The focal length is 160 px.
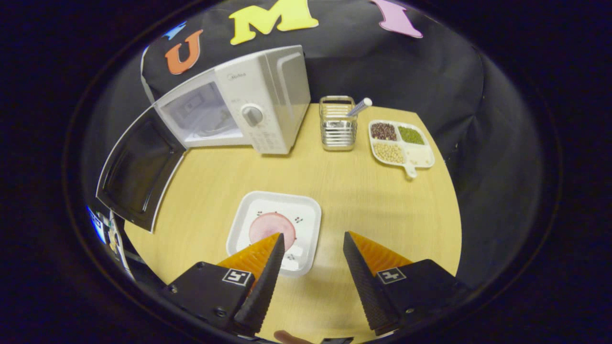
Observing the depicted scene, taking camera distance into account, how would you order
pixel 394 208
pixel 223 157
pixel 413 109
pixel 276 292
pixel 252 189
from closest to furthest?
1. pixel 276 292
2. pixel 394 208
3. pixel 252 189
4. pixel 223 157
5. pixel 413 109

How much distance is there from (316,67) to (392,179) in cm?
53.4

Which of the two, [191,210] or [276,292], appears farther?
[191,210]

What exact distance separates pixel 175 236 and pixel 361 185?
45.1 centimetres

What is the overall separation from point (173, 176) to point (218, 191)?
24.6cm

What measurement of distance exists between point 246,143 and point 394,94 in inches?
23.53

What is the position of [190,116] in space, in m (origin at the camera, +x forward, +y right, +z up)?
(0.335, -0.333, 0.236)

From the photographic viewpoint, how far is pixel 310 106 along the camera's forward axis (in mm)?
470

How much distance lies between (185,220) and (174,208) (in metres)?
0.079

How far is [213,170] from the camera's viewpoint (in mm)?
365

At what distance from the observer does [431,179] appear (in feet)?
0.884

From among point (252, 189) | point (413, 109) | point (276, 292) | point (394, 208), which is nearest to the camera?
point (276, 292)

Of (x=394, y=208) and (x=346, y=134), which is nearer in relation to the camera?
(x=394, y=208)

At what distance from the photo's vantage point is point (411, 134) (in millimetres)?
341

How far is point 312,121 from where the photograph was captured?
1.389 feet

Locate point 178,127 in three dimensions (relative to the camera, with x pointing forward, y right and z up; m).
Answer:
(0.341, -0.388, 0.211)

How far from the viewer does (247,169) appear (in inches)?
13.65

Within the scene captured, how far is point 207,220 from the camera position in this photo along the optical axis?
28.5 cm

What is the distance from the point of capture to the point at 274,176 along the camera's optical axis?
32.5 cm

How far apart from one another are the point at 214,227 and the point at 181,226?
115 mm

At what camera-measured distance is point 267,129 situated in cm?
27.1

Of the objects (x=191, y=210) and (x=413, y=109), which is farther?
(x=413, y=109)

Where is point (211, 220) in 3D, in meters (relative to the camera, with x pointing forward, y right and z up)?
(0.284, -0.190, -0.079)
